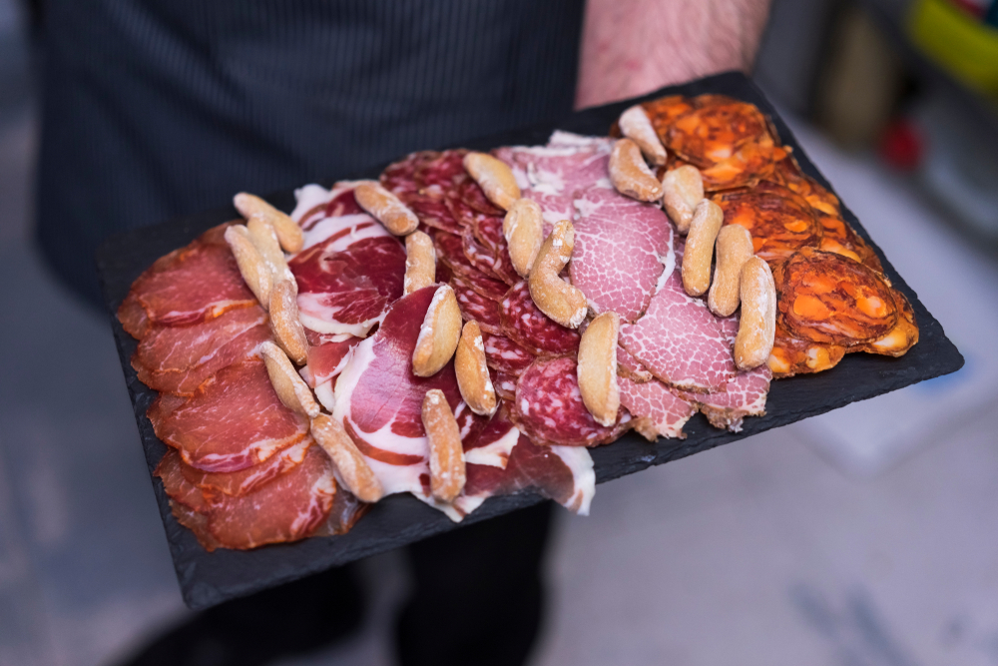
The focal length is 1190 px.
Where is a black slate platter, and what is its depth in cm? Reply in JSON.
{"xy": [612, 456], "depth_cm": 46.9}
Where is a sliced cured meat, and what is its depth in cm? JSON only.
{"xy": [257, 506], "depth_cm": 45.4}
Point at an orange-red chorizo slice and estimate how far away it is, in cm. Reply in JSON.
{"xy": [832, 300], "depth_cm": 47.6}
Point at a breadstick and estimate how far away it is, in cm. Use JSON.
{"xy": [755, 315], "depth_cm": 46.6}
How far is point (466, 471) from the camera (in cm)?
45.9
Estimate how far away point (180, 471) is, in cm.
46.4
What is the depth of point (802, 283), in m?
0.478
